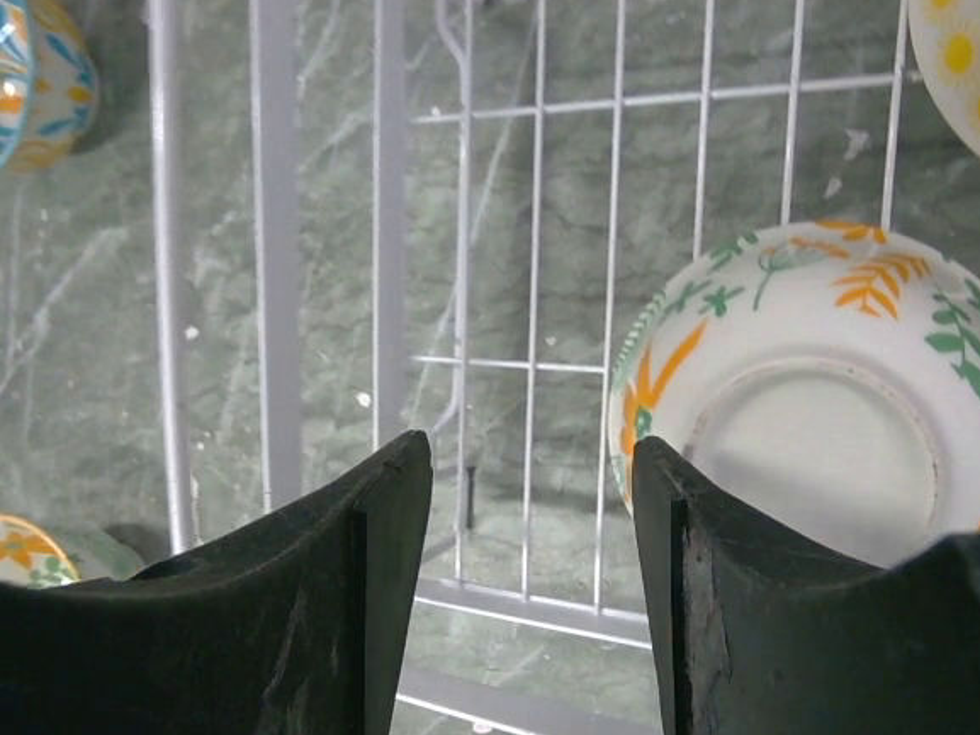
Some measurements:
Q: Which way is the cream floral bowl seen at column 839, row 375 from the gripper, left or right?
A: Right.
Q: What's the remaining forward stroke to the cream floral bowl seen at column 839, row 375 in centimeters?
A: 0.9 centimetres.
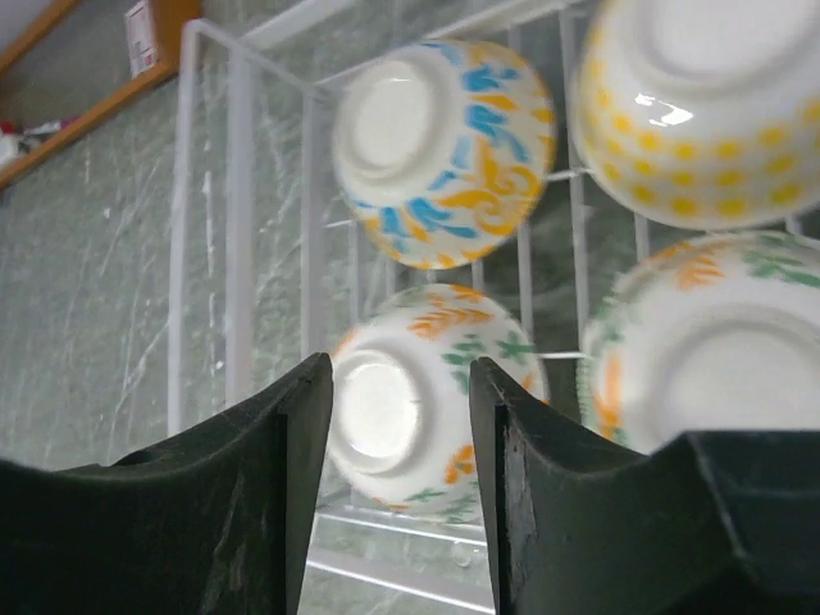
Q: What's the remaining forward stroke to the cream floral bowl seen at column 400, row 441 in centimeters?
A: 0.6 centimetres.
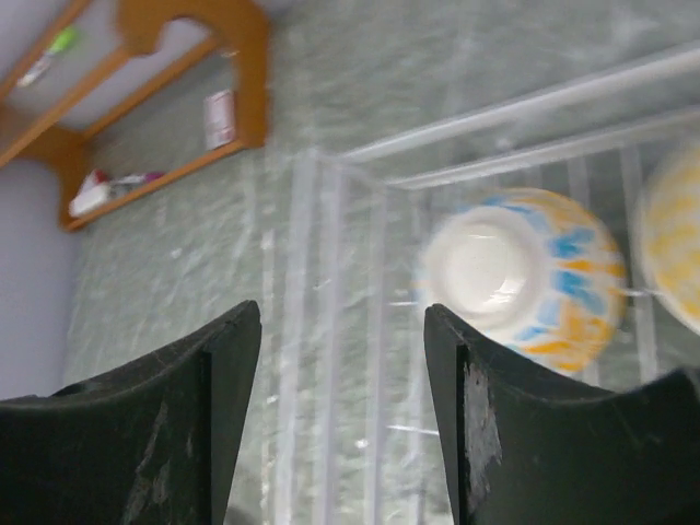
Q: What's the remaining forward stroke to the bowl seen at column 523, row 263 in centimeters?
A: 5.0 centimetres.
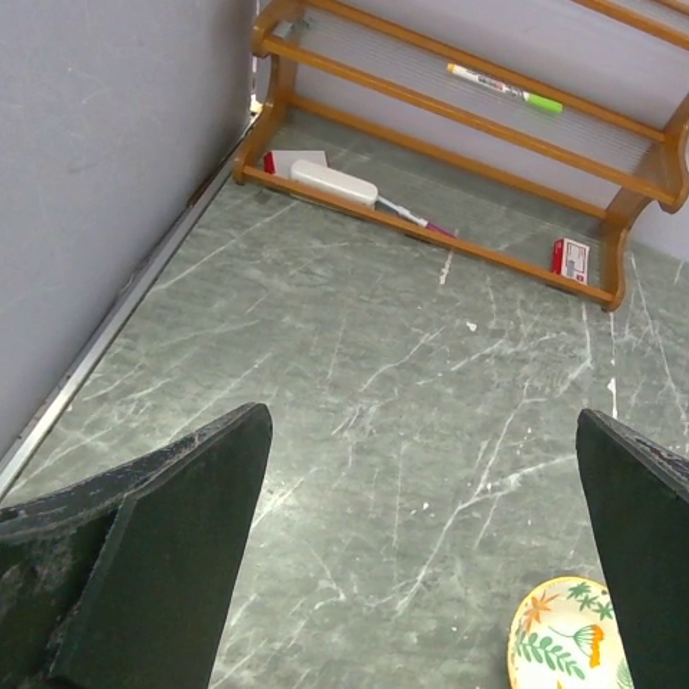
Q: What's the remaining forward stroke to the cream floral bowl seen at column 563, row 639 in centimeters?
A: 3.2 centimetres.
